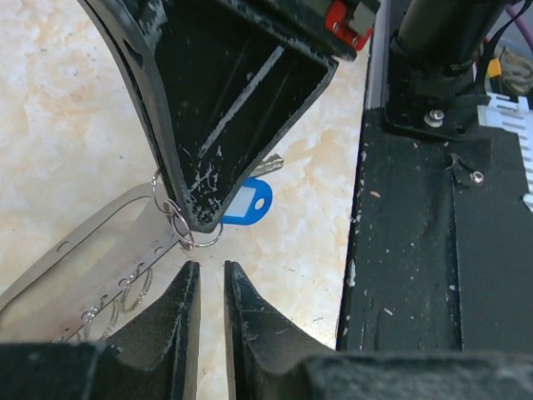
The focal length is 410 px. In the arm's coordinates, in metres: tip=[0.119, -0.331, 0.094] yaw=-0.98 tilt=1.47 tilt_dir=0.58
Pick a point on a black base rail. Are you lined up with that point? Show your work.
Black base rail: at (430, 278)
Where the gripper would land if lowered straight down: (206, 345)
Offset right in the image ≈ 0.132 m
Offset up in the image ≈ 0.041 m
Image right, in the arm's axes = (cos(yaw), sin(yaw)) = (cos(-0.98), sin(-0.98)) = (0.557, -0.830)
Image up, in the arm's axes = (-sin(yaw), cos(yaw)) = (0.830, 0.557)
Move = offset right × image right + offset up × image up = 0.132 × (0.557, -0.830) + 0.041 × (0.830, 0.557) = (0.108, -0.087) m
New position = tip + move = (0.119, -0.331) + (0.108, -0.087) = (0.227, -0.418) m
Distance to move = √(0.108² + (-0.087)²) = 0.139 m
Lined up (within 0.02 m)? 0.139 ≥ 0.02, so no
